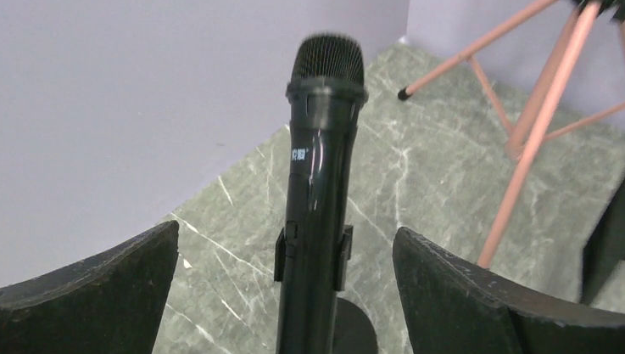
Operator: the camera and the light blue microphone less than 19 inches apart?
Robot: I can't tell, because I don't see any light blue microphone.
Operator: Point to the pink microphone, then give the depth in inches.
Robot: I can't see the pink microphone here.
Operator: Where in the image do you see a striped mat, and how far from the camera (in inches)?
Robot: I can't spot any striped mat.
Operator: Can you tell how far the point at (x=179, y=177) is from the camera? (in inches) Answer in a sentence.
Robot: The camera is separated from the point at (x=179, y=177) by 21.0 inches.
